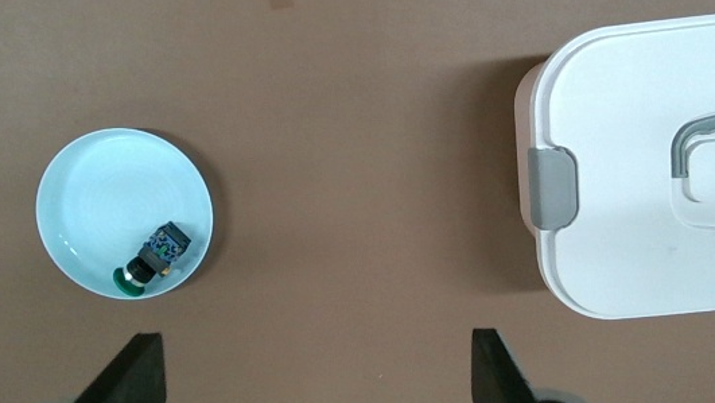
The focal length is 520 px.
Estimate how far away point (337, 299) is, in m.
0.578
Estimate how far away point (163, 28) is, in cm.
53.7
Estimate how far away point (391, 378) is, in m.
0.592
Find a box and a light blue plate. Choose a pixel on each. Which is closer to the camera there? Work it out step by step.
Box: at (660, 181), depth ~ 40.2 cm
Light blue plate: at (88, 206), depth ~ 56.0 cm
Comparison: 40.2 < 56.0
Closer: box
